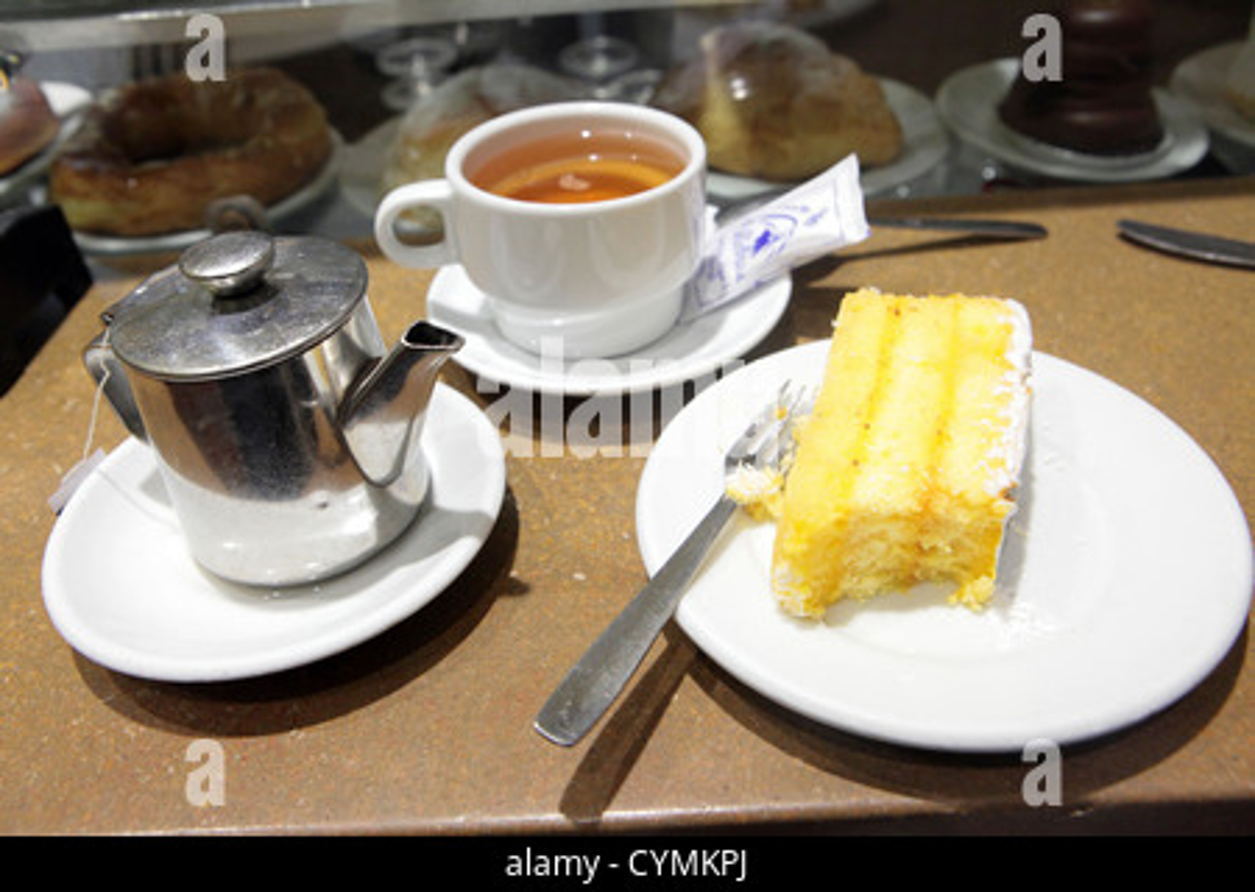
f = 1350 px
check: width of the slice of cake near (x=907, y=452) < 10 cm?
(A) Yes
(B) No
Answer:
(A)
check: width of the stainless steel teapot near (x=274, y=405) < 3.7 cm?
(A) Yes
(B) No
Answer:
(B)
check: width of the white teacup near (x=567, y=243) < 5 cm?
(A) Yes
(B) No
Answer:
(B)
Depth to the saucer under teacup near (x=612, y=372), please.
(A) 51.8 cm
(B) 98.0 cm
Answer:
(A)
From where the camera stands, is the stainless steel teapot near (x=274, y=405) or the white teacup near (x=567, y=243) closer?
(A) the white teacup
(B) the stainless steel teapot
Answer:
(B)
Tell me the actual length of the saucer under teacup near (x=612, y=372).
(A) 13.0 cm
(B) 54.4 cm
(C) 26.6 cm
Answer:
(A)
